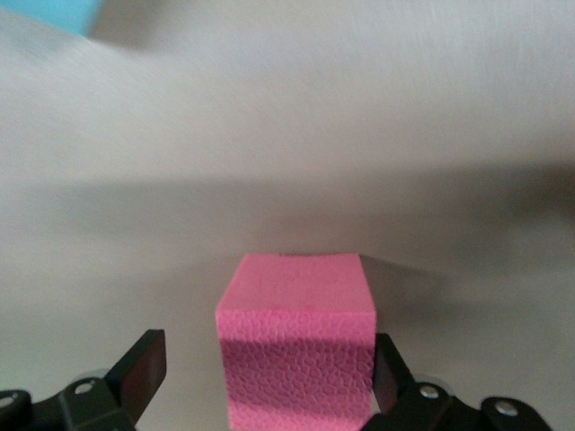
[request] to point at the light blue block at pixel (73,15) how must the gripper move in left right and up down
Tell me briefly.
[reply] 86 mm left and 153 mm up, roughly.
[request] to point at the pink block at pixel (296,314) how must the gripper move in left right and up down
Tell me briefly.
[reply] 13 mm right and 30 mm up, roughly.
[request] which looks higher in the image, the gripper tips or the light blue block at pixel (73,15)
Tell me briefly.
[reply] The light blue block at pixel (73,15) is higher in the image.
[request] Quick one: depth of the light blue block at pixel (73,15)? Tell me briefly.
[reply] 153 mm or so.
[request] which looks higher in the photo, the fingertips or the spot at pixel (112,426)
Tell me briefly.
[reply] The fingertips are higher in the photo.
